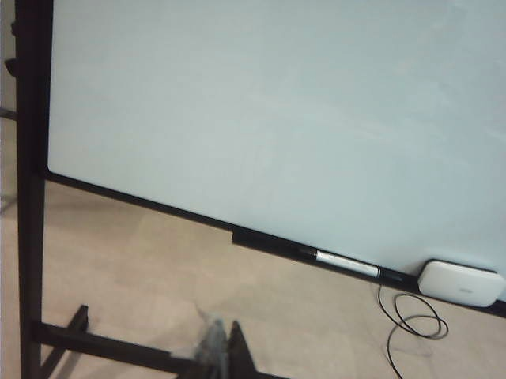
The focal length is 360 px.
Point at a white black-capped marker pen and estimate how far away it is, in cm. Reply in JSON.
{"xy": [334, 260], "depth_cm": 57.6}
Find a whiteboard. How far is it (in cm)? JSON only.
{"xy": [337, 126], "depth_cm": 48.9}
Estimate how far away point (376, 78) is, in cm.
45.6
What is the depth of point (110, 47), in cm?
45.9
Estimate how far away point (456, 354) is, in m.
1.440
